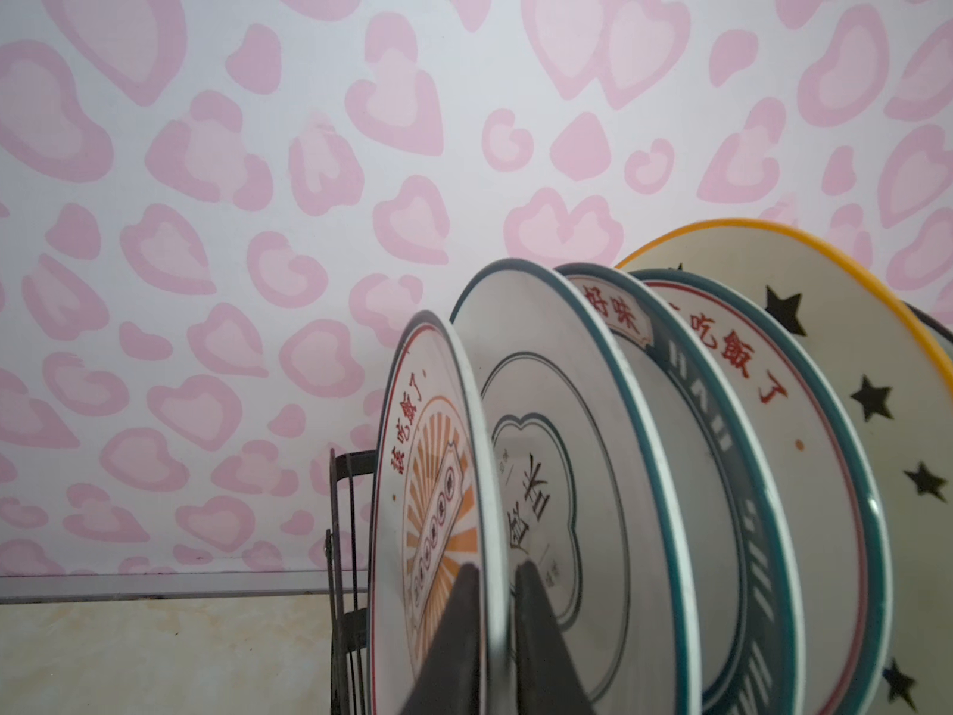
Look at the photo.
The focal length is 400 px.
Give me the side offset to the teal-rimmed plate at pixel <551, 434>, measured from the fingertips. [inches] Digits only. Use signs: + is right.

+0.9

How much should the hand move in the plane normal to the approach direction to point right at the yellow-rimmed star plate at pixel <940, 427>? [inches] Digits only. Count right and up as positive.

+4.8, +0.9

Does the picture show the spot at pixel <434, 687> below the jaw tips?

yes

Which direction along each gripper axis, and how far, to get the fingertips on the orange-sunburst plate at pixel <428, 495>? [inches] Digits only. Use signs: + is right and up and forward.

-1.0, -1.4, +2.5

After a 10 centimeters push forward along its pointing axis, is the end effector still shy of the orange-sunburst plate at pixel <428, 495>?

no

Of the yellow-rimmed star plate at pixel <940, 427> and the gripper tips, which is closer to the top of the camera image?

the yellow-rimmed star plate at pixel <940, 427>

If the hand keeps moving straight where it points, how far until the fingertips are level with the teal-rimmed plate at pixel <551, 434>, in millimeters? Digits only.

60

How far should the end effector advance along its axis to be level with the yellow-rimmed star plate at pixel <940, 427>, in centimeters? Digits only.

2.6

